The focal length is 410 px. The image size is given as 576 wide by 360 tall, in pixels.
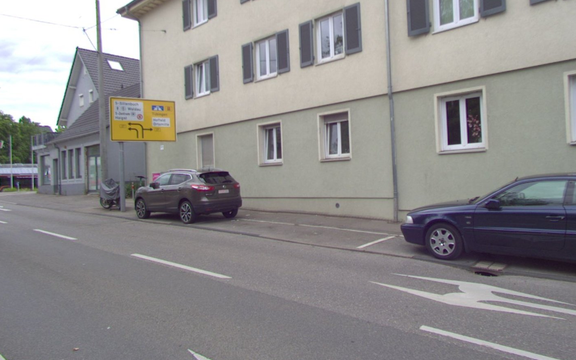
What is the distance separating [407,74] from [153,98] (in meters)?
10.8

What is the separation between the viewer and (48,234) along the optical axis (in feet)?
35.0

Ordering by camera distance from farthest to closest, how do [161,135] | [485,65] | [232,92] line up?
1. [161,135]
2. [232,92]
3. [485,65]

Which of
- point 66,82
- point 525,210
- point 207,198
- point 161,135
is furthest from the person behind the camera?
point 66,82

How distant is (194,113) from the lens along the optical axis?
1724 cm

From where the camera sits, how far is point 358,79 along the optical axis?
11572 millimetres

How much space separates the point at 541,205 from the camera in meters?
5.68

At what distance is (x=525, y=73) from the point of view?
859 centimetres

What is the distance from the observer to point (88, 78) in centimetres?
3575

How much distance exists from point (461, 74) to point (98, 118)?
24.4 metres

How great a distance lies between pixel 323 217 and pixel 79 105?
32962 mm

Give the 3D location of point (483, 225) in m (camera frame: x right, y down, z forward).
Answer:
(3.07, 0.69, 6.24)

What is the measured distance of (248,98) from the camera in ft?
48.8

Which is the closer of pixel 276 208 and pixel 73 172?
pixel 276 208

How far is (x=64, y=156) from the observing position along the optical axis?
28751 millimetres

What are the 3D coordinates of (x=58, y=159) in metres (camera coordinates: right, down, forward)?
(-16.02, -1.43, 29.36)

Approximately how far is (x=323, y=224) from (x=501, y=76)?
18.0 ft

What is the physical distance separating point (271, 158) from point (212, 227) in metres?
4.19

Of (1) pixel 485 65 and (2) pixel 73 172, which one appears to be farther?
(2) pixel 73 172

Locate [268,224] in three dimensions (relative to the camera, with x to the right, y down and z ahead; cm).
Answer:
(-52, 116, 1115)

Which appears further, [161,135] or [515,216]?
[161,135]

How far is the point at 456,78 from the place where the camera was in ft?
31.6

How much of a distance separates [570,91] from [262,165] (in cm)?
944
